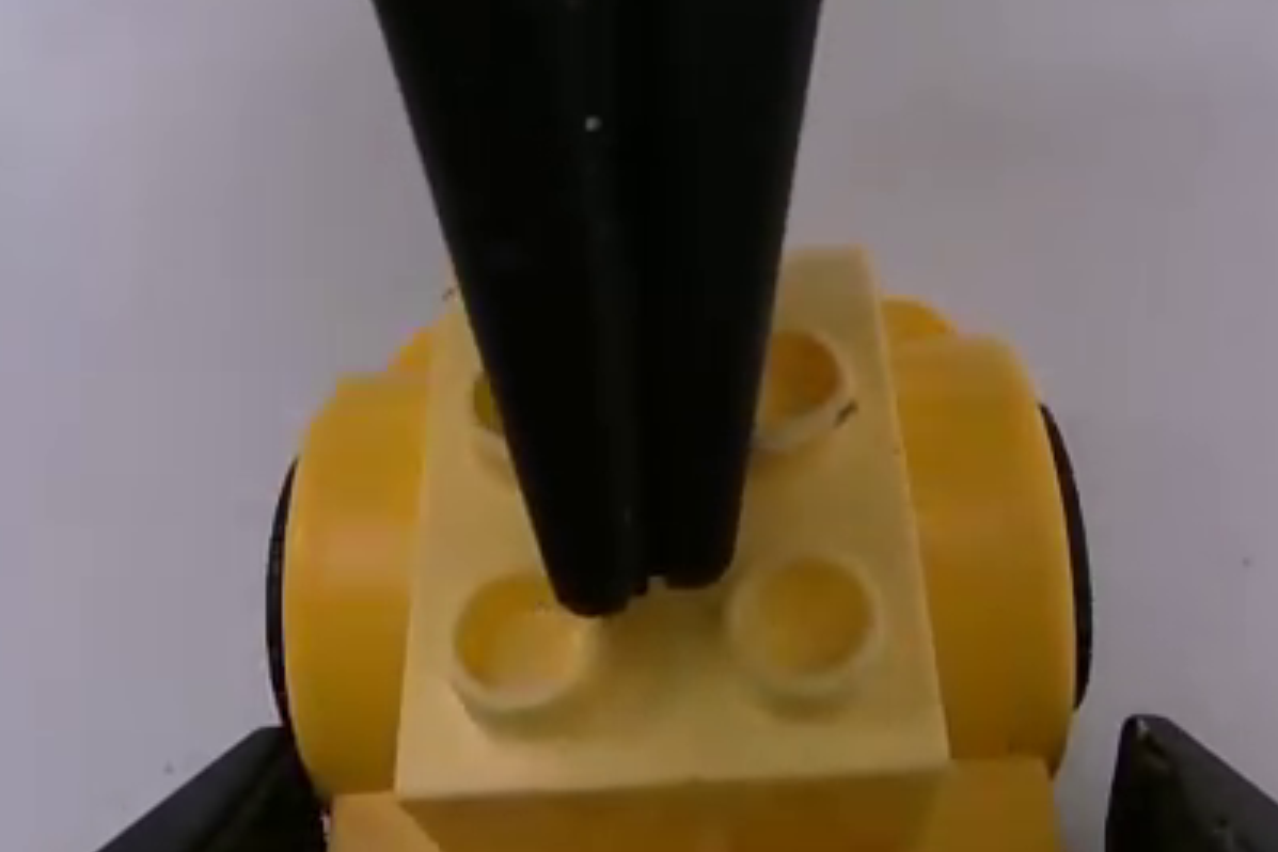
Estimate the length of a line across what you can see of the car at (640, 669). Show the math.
Physical size ≈ 5.5 cm
Edge pixels: (277, 669), (1084, 669)
Size in the image = 1084 - 277 = 807 px
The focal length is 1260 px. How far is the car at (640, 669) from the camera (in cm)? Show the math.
Distance from the camera = focal length × physical size / size in the image = 1260 × 5.5 / 807 = 8.6 cm
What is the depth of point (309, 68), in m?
0.161
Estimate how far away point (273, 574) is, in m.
0.092
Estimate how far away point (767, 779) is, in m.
0.068
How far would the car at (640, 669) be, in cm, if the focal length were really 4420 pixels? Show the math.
Distance from the camera = focal length × physical size / size in the image = 4420 × 5.5 / 807 = 30.1 cm
